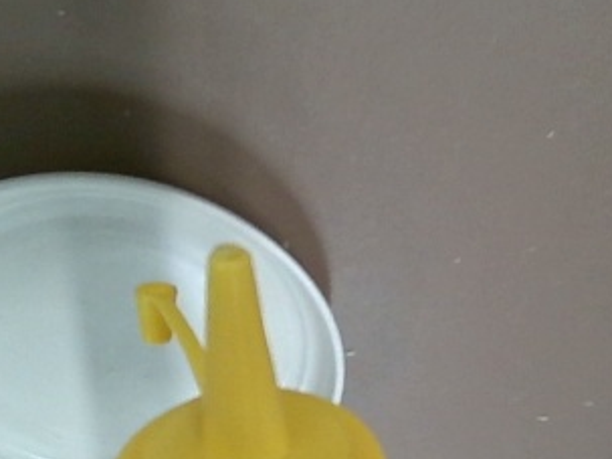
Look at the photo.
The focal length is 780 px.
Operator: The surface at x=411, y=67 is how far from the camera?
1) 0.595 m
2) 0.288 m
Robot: 2) 0.288 m
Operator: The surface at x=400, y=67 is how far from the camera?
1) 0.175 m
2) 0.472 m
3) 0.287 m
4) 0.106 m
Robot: 3) 0.287 m
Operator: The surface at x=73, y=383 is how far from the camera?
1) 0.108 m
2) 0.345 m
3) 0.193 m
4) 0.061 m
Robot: 2) 0.345 m
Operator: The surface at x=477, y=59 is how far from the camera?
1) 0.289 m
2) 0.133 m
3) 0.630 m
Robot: 1) 0.289 m
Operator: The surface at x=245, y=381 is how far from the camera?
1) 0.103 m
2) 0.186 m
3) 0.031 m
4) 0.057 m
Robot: 1) 0.103 m
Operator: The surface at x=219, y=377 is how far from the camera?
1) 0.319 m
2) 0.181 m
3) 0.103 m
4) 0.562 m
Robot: 3) 0.103 m
